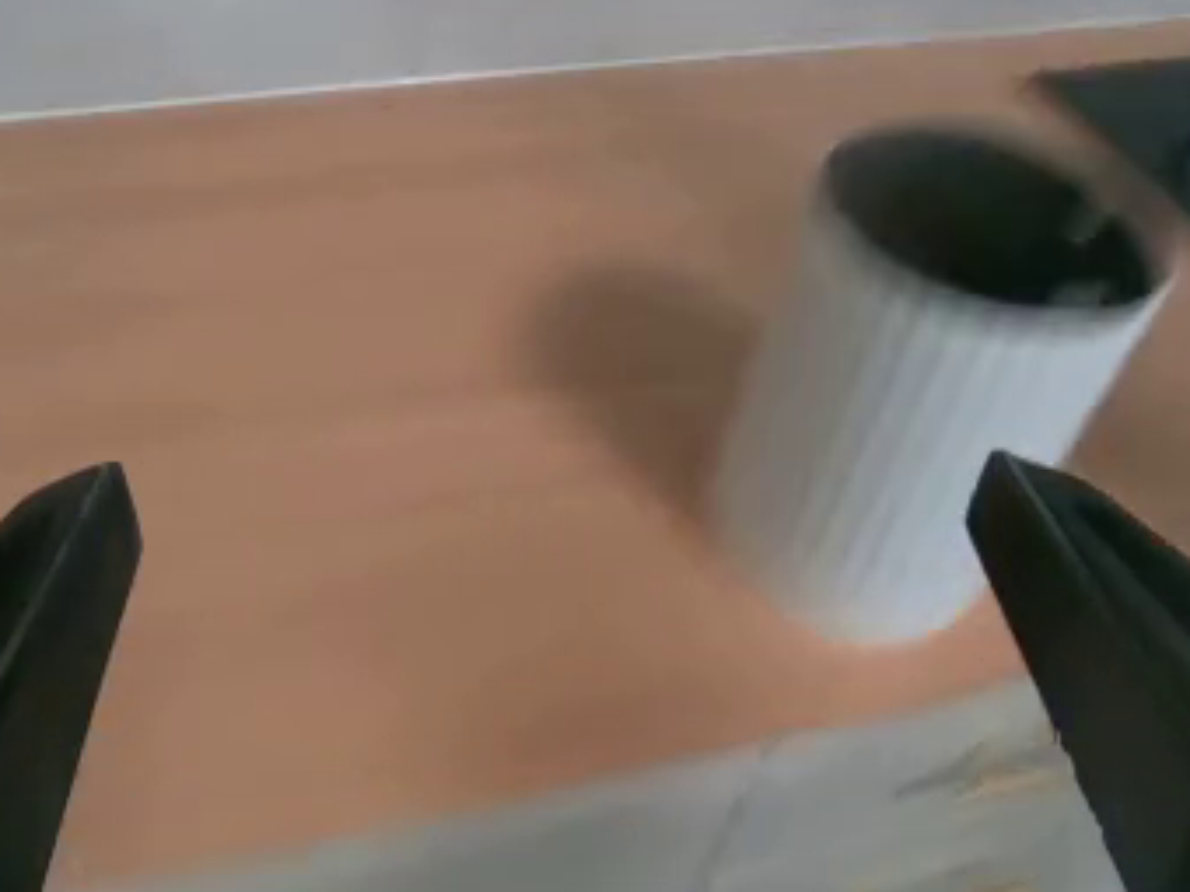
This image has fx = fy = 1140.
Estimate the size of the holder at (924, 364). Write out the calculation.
Real size ≈ 22.7 cm
Opposite edges: (793, 615), (1039, 147)
Size in pixels = √((1039 - 793)² + (615 - 147)²) = 529 px
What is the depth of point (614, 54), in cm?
89.8
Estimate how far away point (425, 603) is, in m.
0.547
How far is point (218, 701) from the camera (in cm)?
50.9
